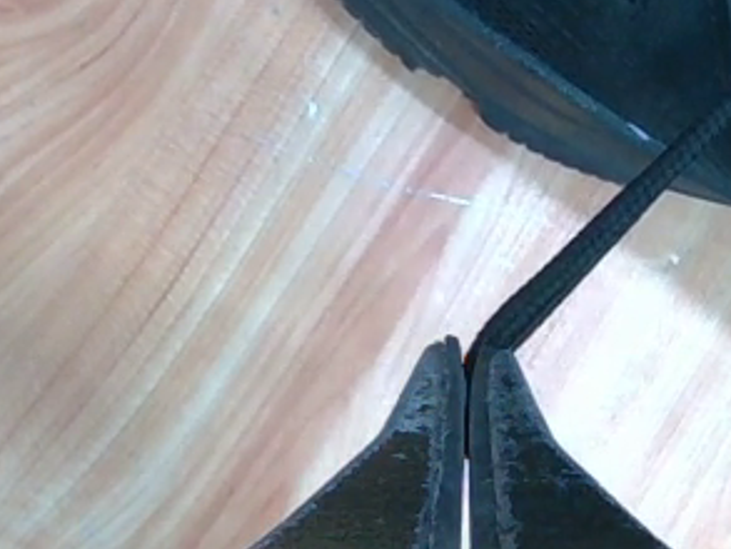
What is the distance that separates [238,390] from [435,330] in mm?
40

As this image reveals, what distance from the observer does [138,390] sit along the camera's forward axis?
213mm

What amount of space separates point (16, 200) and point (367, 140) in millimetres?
66

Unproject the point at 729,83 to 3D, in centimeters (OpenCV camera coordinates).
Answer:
(5.4, -2.8, 15.5)

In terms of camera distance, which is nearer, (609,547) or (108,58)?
(609,547)

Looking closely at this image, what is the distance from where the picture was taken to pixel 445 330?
218 mm

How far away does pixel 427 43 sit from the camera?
19.0 cm

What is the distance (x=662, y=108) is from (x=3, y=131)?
119mm

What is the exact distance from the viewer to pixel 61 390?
0.694 feet

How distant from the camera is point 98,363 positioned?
0.694 ft

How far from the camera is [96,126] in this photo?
0.21 metres

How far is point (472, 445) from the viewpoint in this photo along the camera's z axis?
0.360ft

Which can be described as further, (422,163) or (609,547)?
(422,163)

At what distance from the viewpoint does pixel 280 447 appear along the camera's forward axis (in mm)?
217

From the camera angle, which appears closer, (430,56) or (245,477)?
(430,56)

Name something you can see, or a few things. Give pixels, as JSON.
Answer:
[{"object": "black lace", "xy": [699, 136]}]

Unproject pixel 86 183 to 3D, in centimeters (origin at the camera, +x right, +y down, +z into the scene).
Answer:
(-5.1, -1.7, 20.7)

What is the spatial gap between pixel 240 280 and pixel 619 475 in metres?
0.09
